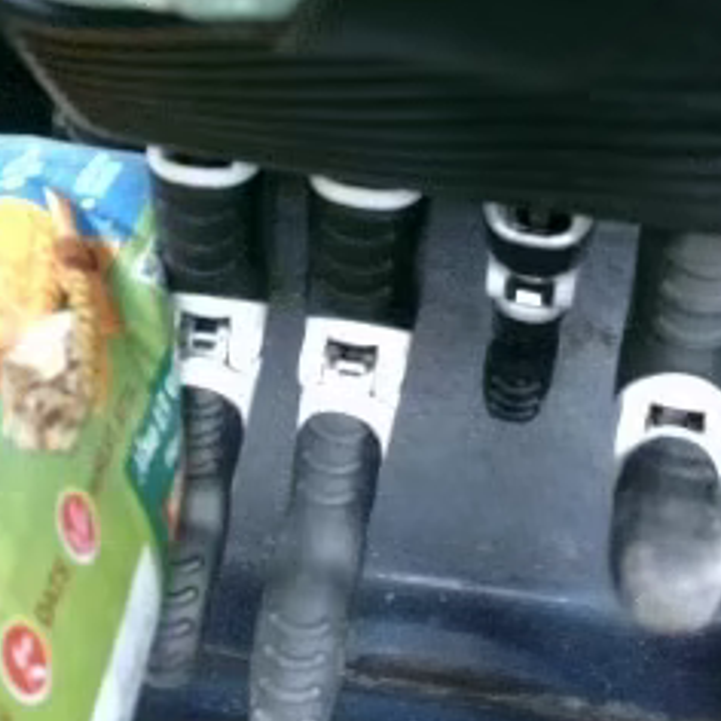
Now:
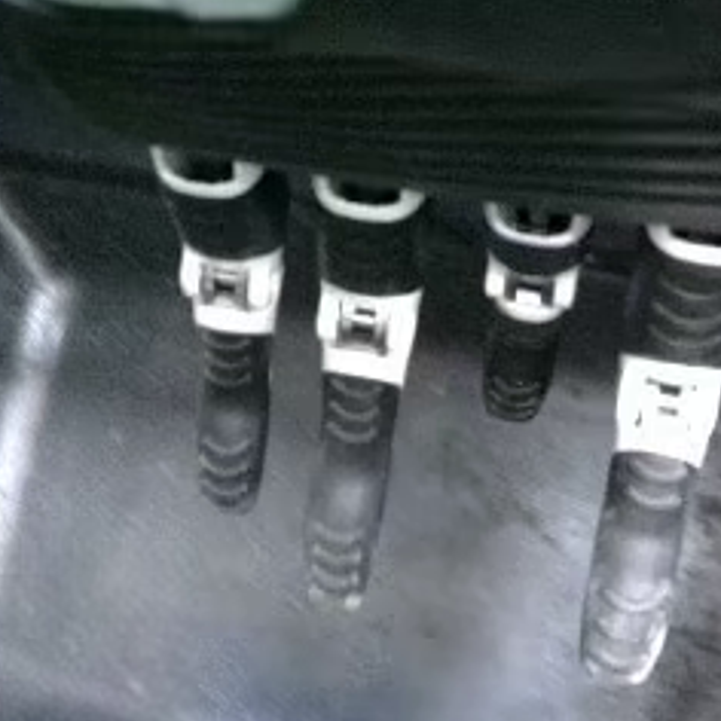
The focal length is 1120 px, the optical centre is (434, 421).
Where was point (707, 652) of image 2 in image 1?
out of view
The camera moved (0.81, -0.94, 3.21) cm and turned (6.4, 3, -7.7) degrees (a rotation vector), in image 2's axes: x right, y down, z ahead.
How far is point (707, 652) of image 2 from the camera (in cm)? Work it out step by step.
Match in image 1: out of view, so can't triangulate
Estimated depth ≈ 28.9 cm
